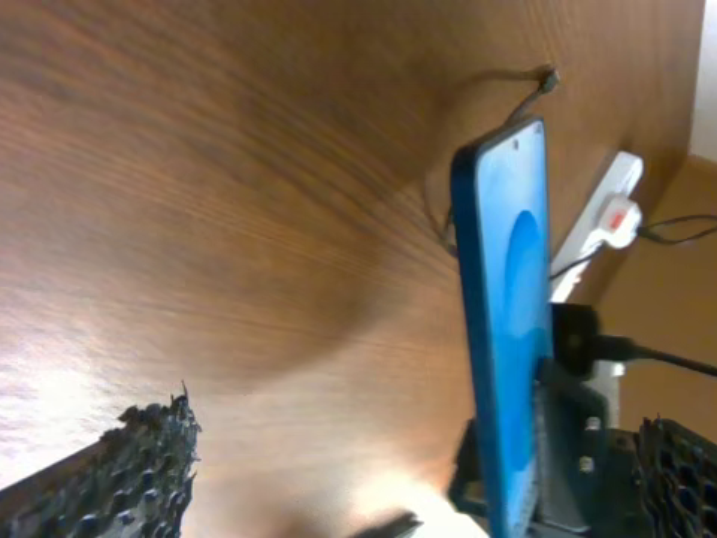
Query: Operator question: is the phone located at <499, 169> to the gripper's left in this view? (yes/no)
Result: No.
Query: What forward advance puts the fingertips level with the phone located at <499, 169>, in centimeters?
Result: 7.0 cm.
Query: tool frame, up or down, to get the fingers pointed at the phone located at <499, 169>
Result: Up.
